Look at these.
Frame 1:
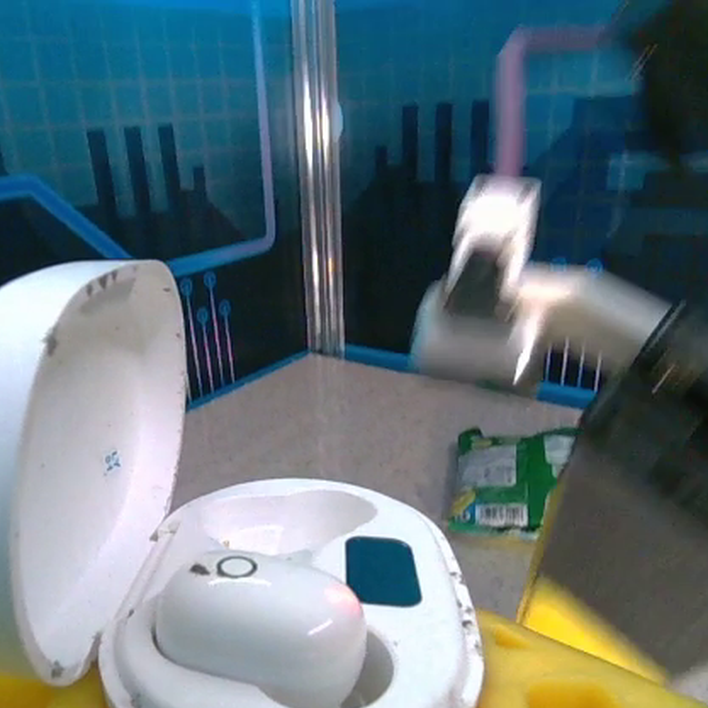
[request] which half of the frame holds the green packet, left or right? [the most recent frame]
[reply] Right.
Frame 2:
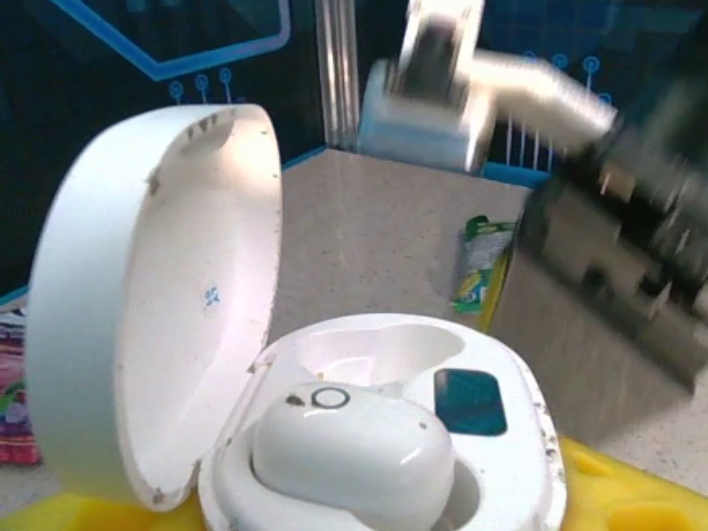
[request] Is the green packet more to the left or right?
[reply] Right.
